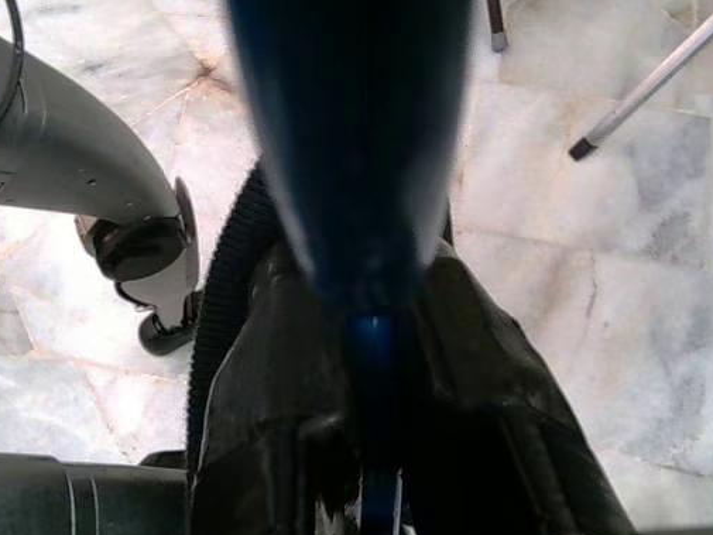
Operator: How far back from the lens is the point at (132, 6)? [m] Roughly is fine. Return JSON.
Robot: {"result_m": 1.14}
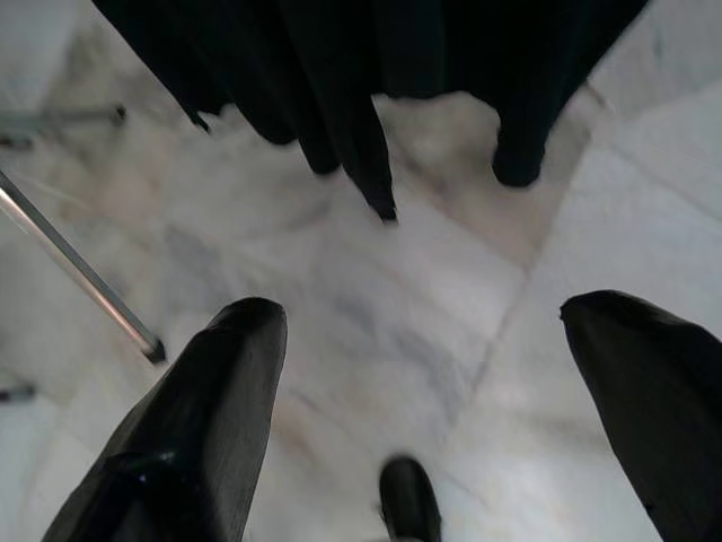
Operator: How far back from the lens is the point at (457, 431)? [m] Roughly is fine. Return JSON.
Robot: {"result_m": 0.62}
